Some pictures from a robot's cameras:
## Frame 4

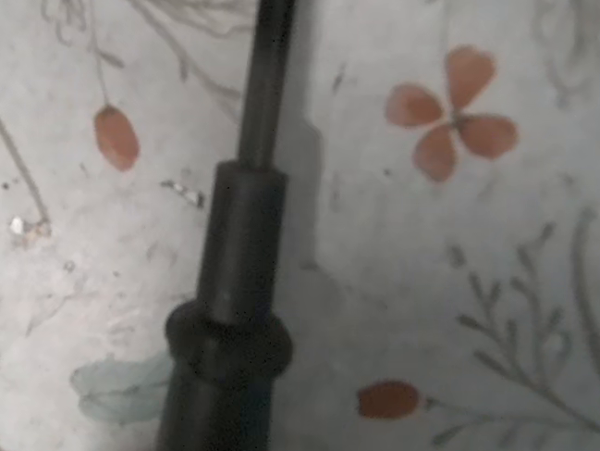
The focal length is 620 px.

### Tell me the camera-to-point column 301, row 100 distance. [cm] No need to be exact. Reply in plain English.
It's about 8 centimetres away.

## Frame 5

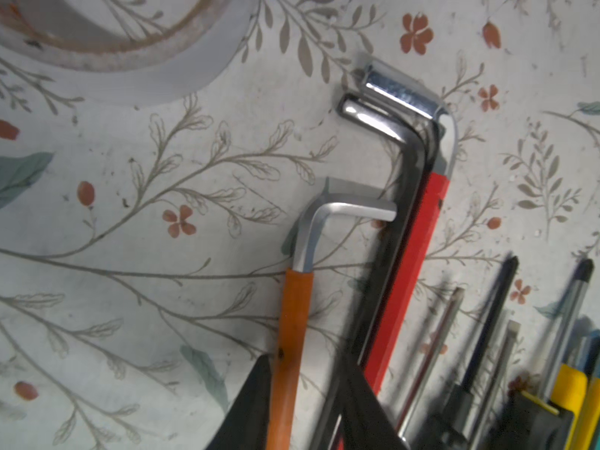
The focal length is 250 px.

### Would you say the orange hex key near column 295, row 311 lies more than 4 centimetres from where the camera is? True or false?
true

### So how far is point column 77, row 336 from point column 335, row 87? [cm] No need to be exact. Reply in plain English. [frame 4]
Estimated: 5 centimetres.

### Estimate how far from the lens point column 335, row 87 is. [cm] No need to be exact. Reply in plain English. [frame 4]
It's 8 centimetres away.

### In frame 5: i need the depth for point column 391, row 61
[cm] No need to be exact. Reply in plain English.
11 centimetres or so.

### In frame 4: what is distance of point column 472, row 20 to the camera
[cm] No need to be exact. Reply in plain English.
I'd say 8 centimetres.

